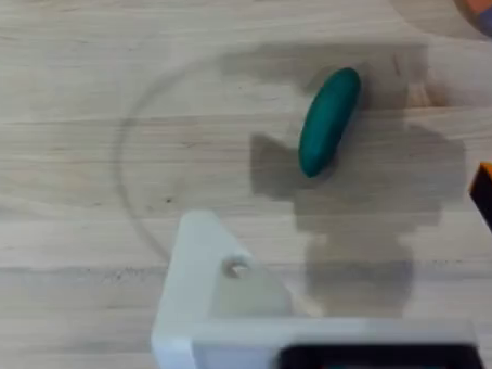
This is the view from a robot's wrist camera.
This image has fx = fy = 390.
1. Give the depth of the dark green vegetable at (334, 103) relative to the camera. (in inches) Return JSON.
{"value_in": 11.7}
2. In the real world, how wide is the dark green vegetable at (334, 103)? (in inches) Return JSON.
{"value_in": 1.2}
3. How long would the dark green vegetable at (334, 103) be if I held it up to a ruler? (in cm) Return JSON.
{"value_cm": 8.7}
